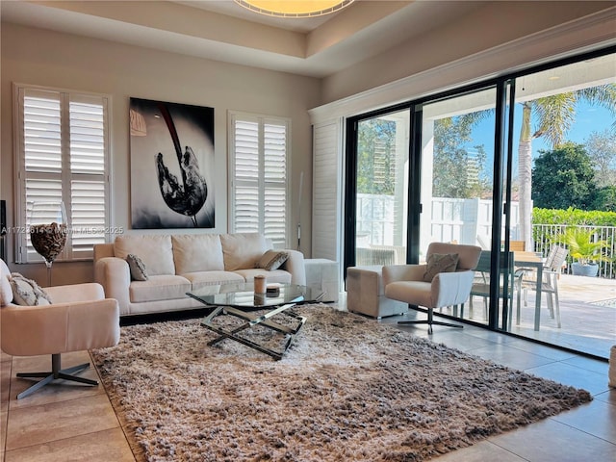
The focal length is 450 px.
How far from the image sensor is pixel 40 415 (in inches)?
98.8

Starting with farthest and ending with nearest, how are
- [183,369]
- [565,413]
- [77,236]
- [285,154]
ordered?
1. [285,154]
2. [77,236]
3. [183,369]
4. [565,413]

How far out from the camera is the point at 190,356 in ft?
11.1

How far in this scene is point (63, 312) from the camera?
8.80 feet

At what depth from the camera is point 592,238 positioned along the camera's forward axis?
147 inches

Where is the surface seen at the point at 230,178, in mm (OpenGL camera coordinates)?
(-1047, 709, -6059)

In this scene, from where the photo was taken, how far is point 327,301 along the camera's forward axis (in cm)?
564

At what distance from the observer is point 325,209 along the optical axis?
650cm

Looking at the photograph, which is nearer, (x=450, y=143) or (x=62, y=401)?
(x=62, y=401)

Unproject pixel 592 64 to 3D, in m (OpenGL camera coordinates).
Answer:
(2.27, 1.33, -3.57)

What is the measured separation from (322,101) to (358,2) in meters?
2.02

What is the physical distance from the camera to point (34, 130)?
490cm

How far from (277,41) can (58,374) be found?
14.4ft

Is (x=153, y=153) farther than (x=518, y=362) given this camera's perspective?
Yes

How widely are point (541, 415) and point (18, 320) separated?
3038mm

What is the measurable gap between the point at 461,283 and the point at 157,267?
319 cm

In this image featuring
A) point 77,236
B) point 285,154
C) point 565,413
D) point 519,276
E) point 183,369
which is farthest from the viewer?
point 285,154

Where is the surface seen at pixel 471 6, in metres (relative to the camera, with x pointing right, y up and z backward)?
(1.55, 2.13, -4.25)

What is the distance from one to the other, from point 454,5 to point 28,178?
474 centimetres

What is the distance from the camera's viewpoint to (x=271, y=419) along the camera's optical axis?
2.39 metres

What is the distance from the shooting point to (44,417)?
249cm

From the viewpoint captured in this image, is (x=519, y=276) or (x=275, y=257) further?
(x=275, y=257)

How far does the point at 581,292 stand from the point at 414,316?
166 cm
